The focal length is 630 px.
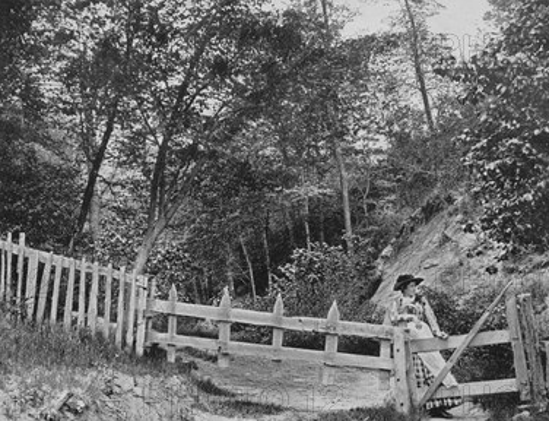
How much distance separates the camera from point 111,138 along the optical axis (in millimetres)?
16935

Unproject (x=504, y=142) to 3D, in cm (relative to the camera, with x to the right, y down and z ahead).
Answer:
(277, -81, 762)

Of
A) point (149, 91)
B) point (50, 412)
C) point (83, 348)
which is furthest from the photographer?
point (149, 91)

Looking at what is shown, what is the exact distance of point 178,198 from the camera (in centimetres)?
1580

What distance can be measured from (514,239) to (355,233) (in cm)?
1832

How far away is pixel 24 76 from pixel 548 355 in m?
11.7

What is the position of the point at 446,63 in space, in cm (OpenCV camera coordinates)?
(225, -191, 837)

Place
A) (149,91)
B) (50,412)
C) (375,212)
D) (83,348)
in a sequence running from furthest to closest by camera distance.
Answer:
(375,212)
(149,91)
(83,348)
(50,412)

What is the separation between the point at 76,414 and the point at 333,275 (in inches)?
541

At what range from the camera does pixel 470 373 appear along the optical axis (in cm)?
1149

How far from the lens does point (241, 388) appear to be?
1117cm

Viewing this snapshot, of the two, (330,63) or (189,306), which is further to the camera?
(330,63)

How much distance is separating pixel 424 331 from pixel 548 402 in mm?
2289

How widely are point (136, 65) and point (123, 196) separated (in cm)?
911

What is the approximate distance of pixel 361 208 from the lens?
32521 mm

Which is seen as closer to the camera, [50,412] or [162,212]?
[50,412]

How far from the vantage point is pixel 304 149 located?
17.1 meters

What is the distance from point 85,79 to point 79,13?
147 centimetres

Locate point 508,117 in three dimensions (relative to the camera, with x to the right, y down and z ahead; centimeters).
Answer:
(277, -109, 751)

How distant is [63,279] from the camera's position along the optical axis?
12.1 meters

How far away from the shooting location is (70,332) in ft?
30.4

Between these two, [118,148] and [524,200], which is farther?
[118,148]

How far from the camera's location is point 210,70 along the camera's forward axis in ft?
48.5
